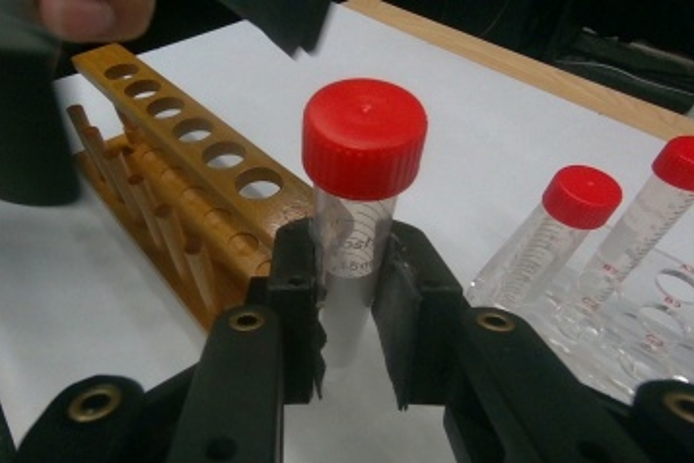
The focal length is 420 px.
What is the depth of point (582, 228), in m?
0.139
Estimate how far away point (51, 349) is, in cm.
23.8
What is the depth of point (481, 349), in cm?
6.3
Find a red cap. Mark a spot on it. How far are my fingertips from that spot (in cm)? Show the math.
Where the fingertips would meet: pixel (338, 257), depth ≈ 11.2 cm
Red cap: pixel (364, 119), depth ≈ 5.7 cm
Ahead = object depth - fingertip depth = 5.7 - 11.2 = -5.5 cm
Right of the fingertips ≈ -0.1 cm
Down from the fingertips ≈ -2.2 cm
Distance = √(ahead² + right² + down²) = √((-5.5)² + (-0.1)² + (-2.2)²) = 5.9 cm
